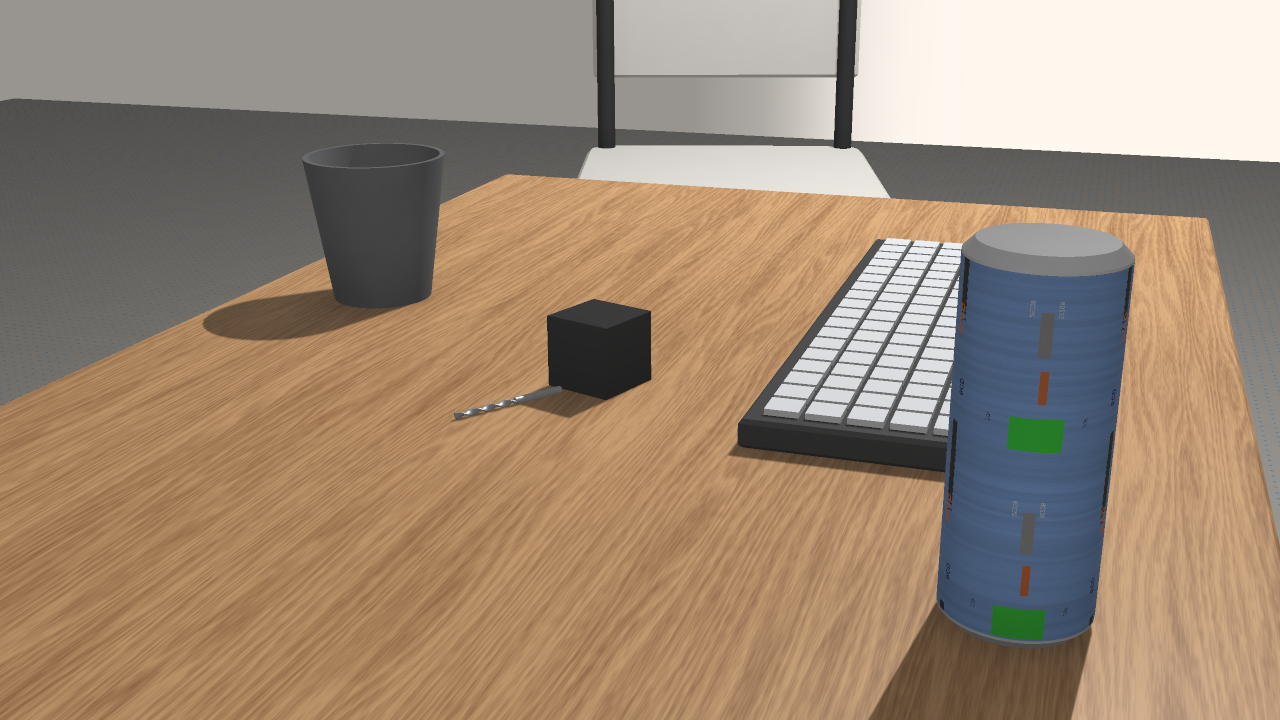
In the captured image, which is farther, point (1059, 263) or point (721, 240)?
point (721, 240)

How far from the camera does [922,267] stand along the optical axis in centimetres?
85.6

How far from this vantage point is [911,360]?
68.8 cm

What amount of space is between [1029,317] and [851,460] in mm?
200

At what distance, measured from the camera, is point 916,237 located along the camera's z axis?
1001 mm

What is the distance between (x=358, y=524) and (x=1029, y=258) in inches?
11.15

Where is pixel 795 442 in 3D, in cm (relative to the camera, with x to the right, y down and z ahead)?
(6.9, 3.7, 61.5)

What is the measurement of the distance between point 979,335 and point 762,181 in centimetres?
155.9

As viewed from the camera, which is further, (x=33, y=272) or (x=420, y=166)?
(x=33, y=272)

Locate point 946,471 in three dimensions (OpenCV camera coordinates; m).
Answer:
(0.103, 0.038, 0.465)

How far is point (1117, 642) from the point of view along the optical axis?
0.463 m

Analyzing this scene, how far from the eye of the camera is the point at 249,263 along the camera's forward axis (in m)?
3.359

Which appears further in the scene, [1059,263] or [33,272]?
[33,272]

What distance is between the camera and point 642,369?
70.4 cm

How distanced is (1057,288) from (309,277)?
0.599m

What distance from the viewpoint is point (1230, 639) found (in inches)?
18.28

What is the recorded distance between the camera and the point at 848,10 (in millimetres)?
2145
